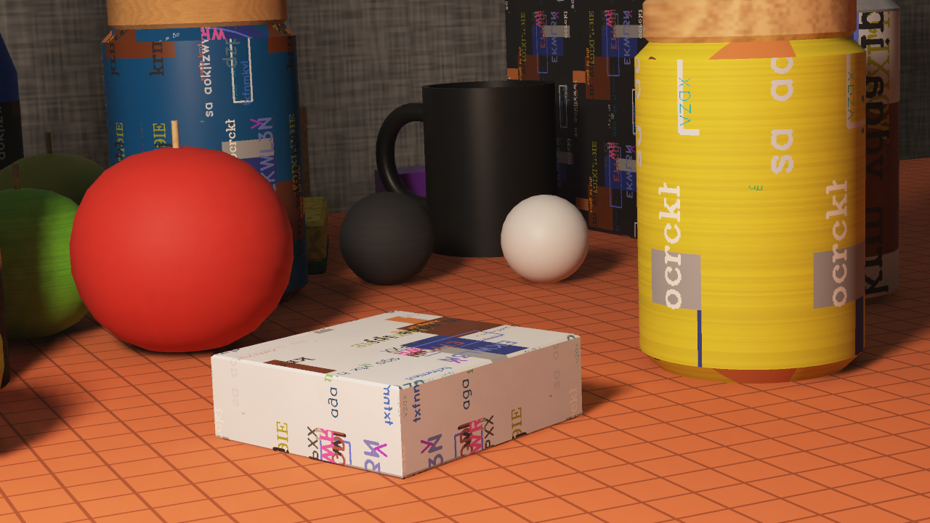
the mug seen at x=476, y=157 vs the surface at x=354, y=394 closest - The surface at x=354, y=394
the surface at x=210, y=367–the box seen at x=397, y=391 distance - 6.6 in
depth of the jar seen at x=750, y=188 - 20.4 in
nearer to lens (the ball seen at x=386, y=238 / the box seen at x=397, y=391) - The box
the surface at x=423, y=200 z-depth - 33.9 in
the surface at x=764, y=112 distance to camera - 20.3 in
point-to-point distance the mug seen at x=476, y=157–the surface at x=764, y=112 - 12.0 in
